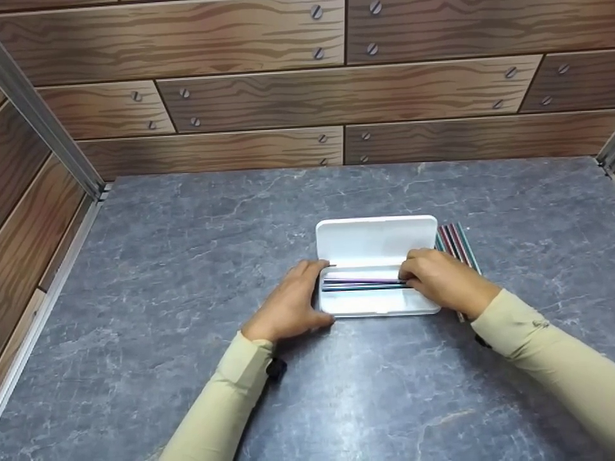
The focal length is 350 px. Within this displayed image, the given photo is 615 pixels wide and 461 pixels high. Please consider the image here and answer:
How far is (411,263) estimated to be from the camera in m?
0.539

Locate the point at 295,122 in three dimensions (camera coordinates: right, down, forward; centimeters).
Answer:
(-2.4, -22.5, 72.0)

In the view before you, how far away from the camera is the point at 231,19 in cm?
56.1

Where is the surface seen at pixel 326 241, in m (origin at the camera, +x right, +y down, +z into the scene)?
(0.033, 0.020, 0.606)

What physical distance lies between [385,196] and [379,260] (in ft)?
0.567

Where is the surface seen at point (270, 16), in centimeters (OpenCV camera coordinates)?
(-5.9, -34.6, 55.6)

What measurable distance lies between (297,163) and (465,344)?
19.76 inches

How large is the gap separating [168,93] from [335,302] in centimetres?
50.0

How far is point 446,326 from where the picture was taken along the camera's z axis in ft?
1.848

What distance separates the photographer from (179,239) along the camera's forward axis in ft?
2.331

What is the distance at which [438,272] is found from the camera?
50.0 cm

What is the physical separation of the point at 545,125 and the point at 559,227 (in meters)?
0.232

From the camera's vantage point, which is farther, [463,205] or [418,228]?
[463,205]

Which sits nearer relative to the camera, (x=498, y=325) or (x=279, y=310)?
(x=498, y=325)

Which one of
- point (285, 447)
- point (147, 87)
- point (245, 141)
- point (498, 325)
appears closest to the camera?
point (498, 325)

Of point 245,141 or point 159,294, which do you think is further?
point 245,141

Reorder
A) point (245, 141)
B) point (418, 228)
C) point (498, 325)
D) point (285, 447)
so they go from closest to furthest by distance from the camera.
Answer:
point (498, 325), point (285, 447), point (418, 228), point (245, 141)

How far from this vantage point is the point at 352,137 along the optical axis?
2.456 feet

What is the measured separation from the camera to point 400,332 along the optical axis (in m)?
0.564

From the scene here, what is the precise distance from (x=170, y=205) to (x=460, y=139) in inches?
25.70

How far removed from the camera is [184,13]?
55.5cm

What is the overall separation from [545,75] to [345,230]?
477 mm

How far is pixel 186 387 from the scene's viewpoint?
21.23 inches
